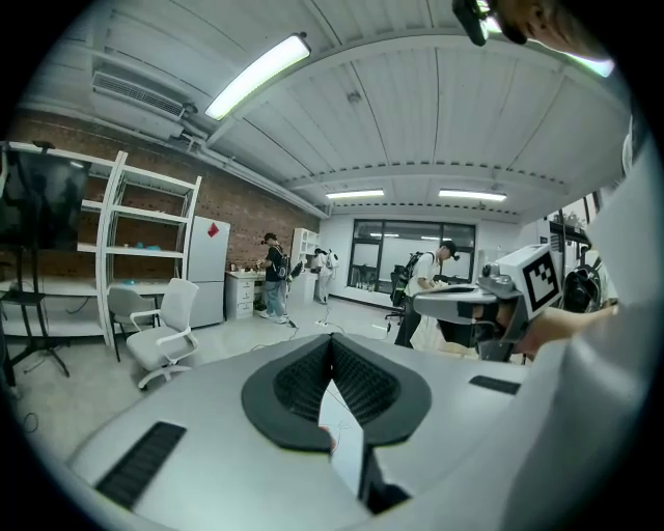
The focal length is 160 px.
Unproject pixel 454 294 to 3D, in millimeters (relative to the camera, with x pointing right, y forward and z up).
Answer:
(155, 160, -42)

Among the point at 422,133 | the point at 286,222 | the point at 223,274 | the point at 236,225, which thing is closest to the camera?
the point at 422,133

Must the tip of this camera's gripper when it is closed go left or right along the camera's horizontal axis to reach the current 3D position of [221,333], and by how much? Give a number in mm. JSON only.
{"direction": "left", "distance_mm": 1432}

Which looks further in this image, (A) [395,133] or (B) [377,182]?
(B) [377,182]

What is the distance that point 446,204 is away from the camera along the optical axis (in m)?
3.193

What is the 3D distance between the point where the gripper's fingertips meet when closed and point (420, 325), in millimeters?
1671

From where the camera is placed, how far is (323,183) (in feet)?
9.289

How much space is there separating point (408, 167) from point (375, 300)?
3392mm

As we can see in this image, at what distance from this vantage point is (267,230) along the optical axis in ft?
10.697

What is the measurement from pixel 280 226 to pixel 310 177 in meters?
1.355

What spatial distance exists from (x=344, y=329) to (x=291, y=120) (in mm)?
3198

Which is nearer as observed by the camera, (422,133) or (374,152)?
(422,133)

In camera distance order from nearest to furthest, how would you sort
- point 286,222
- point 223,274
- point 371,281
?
point 223,274, point 286,222, point 371,281

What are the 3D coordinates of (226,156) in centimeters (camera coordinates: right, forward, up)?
(-183.6, 221.4, 187.6)

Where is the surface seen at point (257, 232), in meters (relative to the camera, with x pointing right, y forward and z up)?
(-1.464, 3.052, 0.560)

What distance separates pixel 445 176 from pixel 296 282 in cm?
378.2

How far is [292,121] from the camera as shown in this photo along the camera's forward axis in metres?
1.555

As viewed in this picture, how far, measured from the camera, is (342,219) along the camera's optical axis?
4.801 metres

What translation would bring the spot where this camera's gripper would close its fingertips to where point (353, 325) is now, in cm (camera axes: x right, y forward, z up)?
(45.4, 267.3, -117.5)

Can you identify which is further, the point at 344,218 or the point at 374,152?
the point at 344,218

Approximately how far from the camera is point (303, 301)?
3750 mm

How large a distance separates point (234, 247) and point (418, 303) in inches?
121.45

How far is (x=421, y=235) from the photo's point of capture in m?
3.881

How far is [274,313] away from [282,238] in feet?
6.137

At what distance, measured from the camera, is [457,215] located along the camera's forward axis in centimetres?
323.3

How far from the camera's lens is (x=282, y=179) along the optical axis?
3208 mm

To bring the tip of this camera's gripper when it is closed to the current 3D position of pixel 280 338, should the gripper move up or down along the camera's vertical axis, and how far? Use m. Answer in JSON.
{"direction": "down", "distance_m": 1.033}
